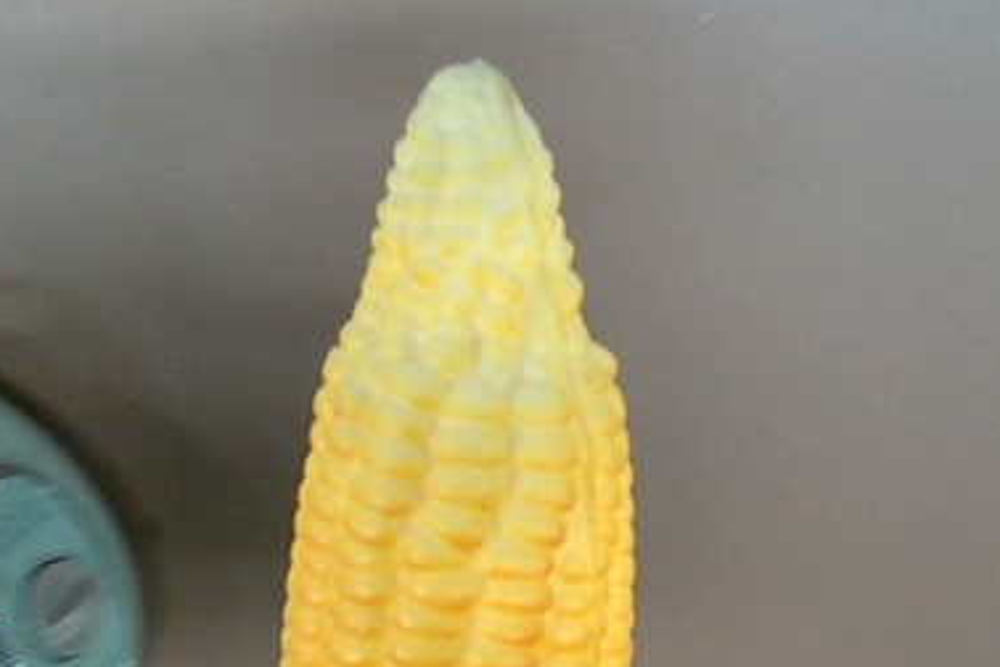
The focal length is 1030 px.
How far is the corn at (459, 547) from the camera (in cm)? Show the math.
Actual size ≈ 3.7 cm
Edges: (293, 542), (632, 554)
Size in the image = sqrt((632 - 293)^2 + (554 - 542)^2) = 339 px
Distance from the camera = focal length * actual size / size in the image = 1030 * 3.7 / 339 = 11.2 cm
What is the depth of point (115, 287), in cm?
43.4
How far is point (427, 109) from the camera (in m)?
0.115
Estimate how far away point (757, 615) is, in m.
0.465
